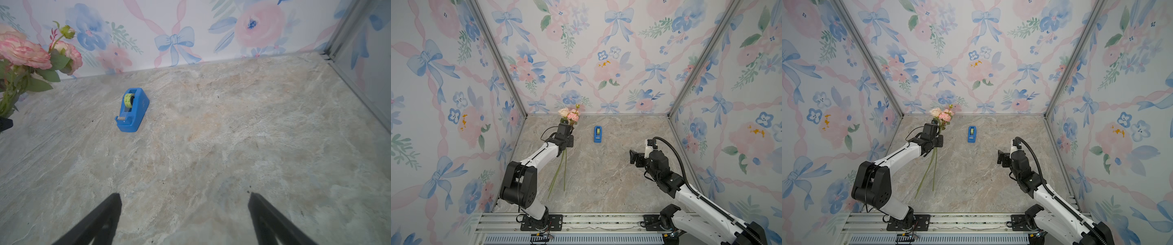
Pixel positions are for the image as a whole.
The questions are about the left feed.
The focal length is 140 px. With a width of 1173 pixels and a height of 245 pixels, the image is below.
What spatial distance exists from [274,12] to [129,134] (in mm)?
528

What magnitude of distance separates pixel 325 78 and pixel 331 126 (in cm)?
15.6

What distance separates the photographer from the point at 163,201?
261 millimetres

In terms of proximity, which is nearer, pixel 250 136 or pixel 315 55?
pixel 250 136

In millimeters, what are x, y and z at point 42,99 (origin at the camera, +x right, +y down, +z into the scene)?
(-582, -87, 549)

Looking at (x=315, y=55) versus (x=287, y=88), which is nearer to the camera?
(x=287, y=88)

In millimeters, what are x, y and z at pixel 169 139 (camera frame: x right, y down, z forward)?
(-43, 40, 339)

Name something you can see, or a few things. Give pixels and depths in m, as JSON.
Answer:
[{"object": "tape", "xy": [129, 99], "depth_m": 0.366}]

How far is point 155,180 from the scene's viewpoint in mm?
287

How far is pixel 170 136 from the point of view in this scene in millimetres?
342

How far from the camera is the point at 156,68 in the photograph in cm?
55.4

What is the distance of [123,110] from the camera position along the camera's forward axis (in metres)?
0.377

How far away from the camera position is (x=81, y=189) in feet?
0.993

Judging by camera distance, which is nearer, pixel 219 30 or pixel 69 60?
pixel 69 60

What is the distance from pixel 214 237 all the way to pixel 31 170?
0.472 m

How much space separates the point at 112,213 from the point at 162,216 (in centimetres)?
18.5

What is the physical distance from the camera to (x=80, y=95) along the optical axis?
20.39 inches

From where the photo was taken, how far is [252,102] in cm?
36.2
